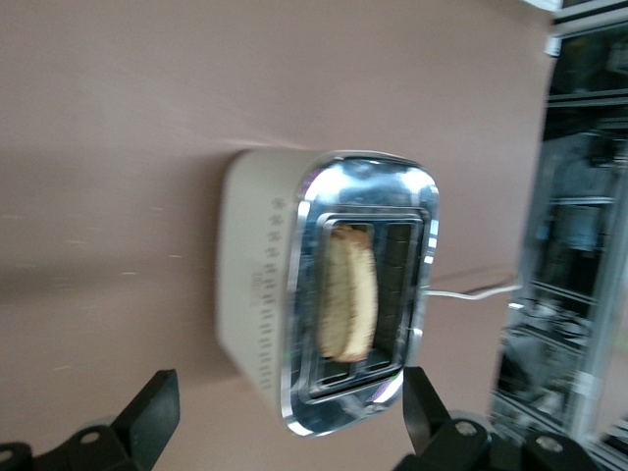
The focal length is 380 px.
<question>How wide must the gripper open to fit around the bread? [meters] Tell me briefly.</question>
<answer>Looks like 0.041 metres.</answer>
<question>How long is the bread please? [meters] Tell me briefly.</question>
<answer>0.102 metres or so.</answer>
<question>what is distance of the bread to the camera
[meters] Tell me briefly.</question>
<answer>Close to 0.286 metres.</answer>
